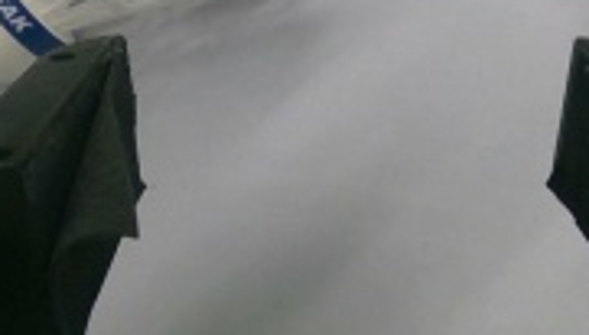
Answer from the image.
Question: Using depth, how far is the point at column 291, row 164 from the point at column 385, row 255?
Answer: 1.2 inches

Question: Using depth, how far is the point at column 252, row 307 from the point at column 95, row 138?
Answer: 2.8 inches

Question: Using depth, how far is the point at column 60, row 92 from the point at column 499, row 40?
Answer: 4.8 inches

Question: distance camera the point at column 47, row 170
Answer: 3.1 inches

